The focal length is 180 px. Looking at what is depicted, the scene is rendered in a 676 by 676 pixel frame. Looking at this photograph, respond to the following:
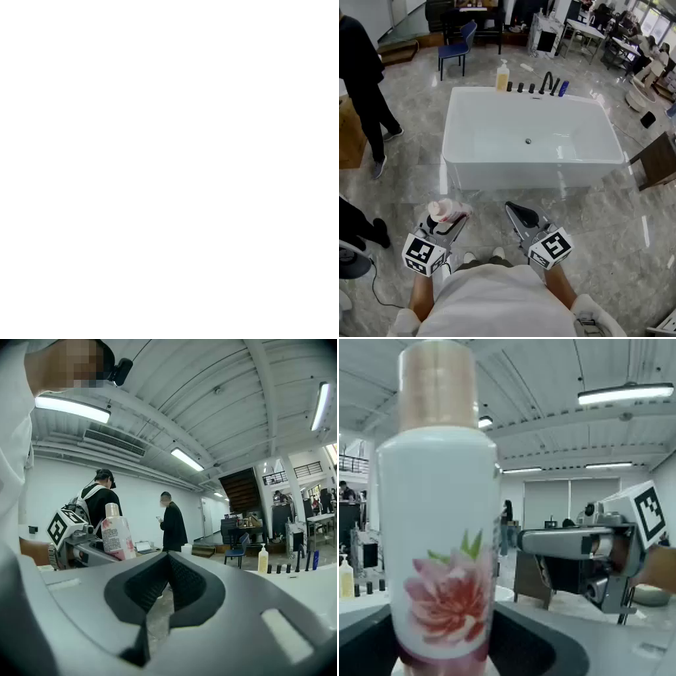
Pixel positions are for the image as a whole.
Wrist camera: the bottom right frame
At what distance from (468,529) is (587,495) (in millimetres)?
6815

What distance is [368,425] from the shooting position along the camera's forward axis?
2352 mm

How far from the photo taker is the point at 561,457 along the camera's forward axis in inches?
198.42

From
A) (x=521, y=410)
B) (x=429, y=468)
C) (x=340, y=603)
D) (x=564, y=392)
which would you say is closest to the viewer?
(x=429, y=468)

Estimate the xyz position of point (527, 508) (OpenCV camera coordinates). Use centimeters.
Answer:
(73.0, 4.1, 681.3)

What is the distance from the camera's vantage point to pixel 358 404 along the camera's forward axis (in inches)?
67.71

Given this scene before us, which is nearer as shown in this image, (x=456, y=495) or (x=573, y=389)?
(x=456, y=495)

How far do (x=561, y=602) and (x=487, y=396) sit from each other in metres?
3.24

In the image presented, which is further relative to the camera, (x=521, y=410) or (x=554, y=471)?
(x=554, y=471)

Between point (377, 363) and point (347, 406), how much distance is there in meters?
1.22

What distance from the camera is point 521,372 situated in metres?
2.03

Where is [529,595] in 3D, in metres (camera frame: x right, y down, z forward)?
(0.319, 1.083, 2.211)

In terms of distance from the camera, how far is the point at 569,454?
4.93m

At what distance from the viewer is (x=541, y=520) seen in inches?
261.19

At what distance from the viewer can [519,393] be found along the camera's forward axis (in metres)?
2.46

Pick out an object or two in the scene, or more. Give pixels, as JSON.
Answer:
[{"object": "white bottle", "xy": [437, 550]}]

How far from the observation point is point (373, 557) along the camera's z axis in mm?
2355

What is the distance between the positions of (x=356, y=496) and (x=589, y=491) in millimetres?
7159
